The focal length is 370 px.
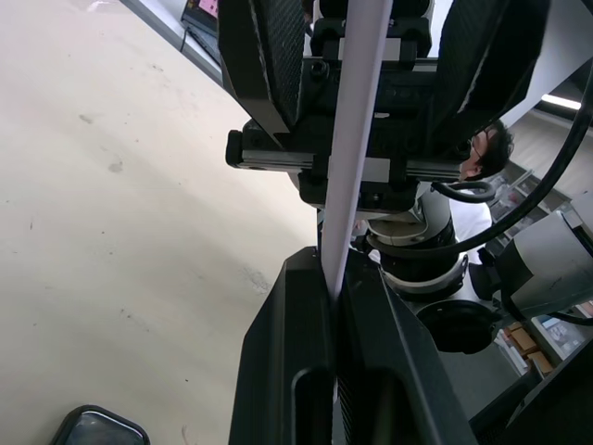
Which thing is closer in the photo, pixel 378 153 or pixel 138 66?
pixel 378 153

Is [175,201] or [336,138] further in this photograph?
[175,201]

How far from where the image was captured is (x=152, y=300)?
0.187m

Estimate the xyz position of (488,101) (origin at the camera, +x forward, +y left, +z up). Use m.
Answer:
(0.070, -0.038, 0.023)

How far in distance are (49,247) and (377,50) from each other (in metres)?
0.175

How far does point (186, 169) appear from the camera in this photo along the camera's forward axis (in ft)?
0.970

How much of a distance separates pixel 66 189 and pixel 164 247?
6.2 cm

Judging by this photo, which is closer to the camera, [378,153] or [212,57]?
[378,153]

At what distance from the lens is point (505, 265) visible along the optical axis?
0.876 ft

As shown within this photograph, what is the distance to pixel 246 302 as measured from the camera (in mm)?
234

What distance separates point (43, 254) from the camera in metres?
0.165

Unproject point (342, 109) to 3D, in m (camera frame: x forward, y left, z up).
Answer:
(0.061, -0.008, 0.019)

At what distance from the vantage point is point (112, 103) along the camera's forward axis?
0.944ft

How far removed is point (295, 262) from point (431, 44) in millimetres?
90

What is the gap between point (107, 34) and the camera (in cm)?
37.2

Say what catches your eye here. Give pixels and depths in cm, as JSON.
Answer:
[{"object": "strap", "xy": [352, 157], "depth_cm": 6.2}]

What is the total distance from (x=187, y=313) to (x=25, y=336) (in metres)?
0.074

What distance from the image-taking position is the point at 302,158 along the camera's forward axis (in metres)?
0.117
